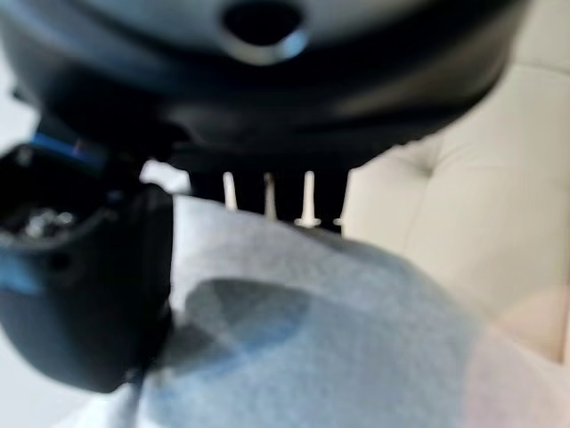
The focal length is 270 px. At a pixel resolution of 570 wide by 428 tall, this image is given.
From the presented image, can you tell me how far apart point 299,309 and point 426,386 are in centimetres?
5.4

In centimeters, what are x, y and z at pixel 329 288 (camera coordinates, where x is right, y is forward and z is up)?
(1.9, 11.2, -2.7)

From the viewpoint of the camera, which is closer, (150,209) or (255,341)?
(150,209)

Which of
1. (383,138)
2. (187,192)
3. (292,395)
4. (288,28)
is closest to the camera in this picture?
(288,28)

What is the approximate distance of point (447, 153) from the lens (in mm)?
391

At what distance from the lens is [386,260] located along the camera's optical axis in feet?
0.410

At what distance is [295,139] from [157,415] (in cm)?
9.7

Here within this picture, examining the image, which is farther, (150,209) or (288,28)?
(150,209)

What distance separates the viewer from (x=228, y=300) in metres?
0.103

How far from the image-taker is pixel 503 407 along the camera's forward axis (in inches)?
3.98

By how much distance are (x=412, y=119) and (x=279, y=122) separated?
0.103 ft

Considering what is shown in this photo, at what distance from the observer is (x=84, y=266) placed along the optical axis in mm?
65

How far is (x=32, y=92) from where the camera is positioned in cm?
5.4

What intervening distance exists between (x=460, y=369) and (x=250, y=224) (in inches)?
4.00

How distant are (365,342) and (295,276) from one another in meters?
0.037

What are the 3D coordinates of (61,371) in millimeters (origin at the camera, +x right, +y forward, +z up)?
(-69, 83, -46)

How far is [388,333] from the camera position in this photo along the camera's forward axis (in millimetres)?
106

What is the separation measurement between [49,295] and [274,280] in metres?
0.069

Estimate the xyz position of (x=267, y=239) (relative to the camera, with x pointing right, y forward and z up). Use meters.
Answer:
(-0.007, 0.115, -0.007)

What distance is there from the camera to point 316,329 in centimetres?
10.4

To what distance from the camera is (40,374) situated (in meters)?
0.083

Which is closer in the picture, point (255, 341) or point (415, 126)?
point (415, 126)

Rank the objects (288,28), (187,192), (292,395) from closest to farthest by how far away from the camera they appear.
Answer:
(288,28) → (292,395) → (187,192)
